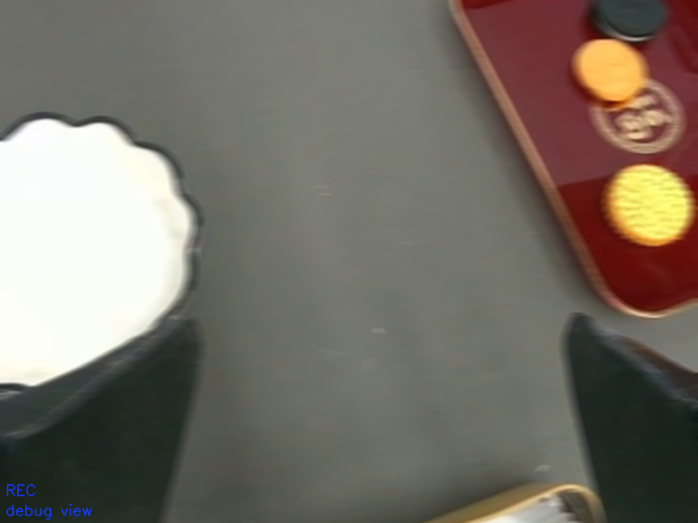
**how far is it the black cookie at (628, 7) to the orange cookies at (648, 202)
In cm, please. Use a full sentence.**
Taking depth into account, the black cookie at (628, 7) and the orange cookies at (648, 202) are 13.6 cm apart.

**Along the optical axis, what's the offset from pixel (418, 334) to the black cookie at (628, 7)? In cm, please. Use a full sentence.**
Behind pixel (418, 334), at a greater camera distance, sits the black cookie at (628, 7), by 5.6 cm.

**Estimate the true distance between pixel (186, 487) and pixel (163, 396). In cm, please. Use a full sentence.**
Pixel (163, 396) lies at a distance from pixel (186, 487) of about 19.9 cm.

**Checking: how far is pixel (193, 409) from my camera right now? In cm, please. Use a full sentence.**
Pixel (193, 409) is at a depth of 32.0 cm.

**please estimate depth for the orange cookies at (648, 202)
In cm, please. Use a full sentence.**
Measured from the camera, the orange cookies at (648, 202) are 34.7 cm away.

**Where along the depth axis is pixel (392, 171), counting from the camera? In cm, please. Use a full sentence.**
The scene depth at pixel (392, 171) is 36.6 cm.

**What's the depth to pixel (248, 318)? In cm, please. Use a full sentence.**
The depth of pixel (248, 318) is 33.6 cm.

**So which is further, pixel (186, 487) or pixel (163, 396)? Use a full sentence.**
Of pixel (186, 487) and pixel (163, 396), the more remote from the camera is pixel (186, 487).

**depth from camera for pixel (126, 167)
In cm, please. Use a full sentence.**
Pixel (126, 167) has a depth from the camera of 32.9 cm.

